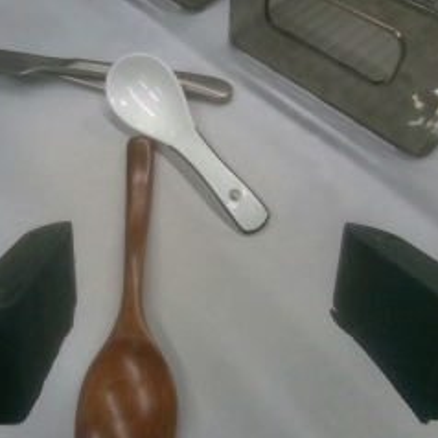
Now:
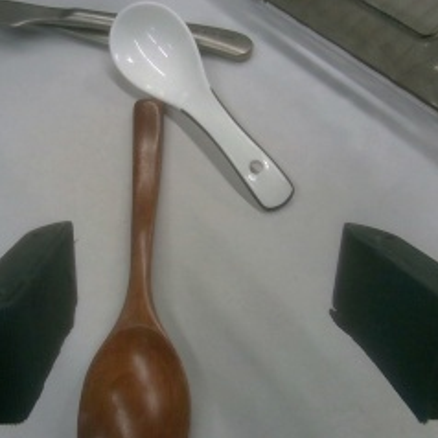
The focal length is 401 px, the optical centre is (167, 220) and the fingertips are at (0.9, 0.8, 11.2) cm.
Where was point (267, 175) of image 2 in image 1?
[245, 202]
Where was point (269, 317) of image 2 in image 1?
[250, 327]
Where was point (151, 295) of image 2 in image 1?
[142, 309]
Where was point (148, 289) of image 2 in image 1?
[139, 304]
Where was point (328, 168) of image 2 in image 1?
[300, 196]
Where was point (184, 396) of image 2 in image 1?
[172, 400]
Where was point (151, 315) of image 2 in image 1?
[142, 327]
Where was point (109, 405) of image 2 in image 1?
[104, 409]
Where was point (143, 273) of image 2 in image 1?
[135, 290]
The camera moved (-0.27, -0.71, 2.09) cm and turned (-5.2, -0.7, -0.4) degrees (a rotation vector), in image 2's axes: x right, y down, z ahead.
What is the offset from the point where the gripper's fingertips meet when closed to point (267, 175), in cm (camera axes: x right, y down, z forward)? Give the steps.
Same point in image 1: (245, 202)
Lens distortion: small
With the camera's turn undone = (245, 202) rotated by (5.2, 0.7, 0.4) degrees = (251, 166)
Shift in x = 251 - 267 = -16 px
Pixels from centre = 251 - 167 = 84 px
Depth = (focal length · move right - pixels from centre · move ahead) / shift = (401 · (-0.27) - 84 · 2.09) / (-16) = (-108.27 - 175.56) / (-16) = -283.83 / (-16) = 17.7 cm
Right of the camera = (x - centre x) · depth / focal length = (267 - 167) · 17.7 / 401 = 4.4 cm
Down from the camera = (y - centre y) · depth / focal length = (175 - 220) · 17.7 / 401 = -2.0 cm
Offset = (right, down, depth) - fingertips = (4.4, -2.0, 17.7) - (0.9, 0.8, 11.2) = (3.5, -2.8, 6.5) cm
Is that point where the fingertips would close? no
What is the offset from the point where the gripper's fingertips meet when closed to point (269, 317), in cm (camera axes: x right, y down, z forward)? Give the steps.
Same point in image 1: (250, 327)
Lens distortion: small
With the camera's turn undone = (250, 327) rotated by (5.2, 0.7, 0.4) degrees = (253, 290)
Shift in y = 290 - 317 = -27 px
Pixels from centre = 290 - 220 = 70 px
Depth = (focal length · move down - pixels from centre · move ahead) / shift = (401 · (-0.71) - 70 · 2.09) / (-27) = (-284.71 - 146.3) / (-27) = -431.01 / (-27) = 16.0 cm
Right of the camera = (x - centre x) · depth / focal length = (269 - 167) · 16.0 / 401 = 4.1 cm
Down from the camera = (y - centre y) · depth / focal length = (317 - 220) · 16.0 / 401 = 3.9 cm
Offset = (right, down, depth) - fingertips = (4.1, 3.9, 16.0) - (0.9, 0.8, 11.2) = (3.2, 3.1, 4.8) cm
Is that point where the fingertips would close? no
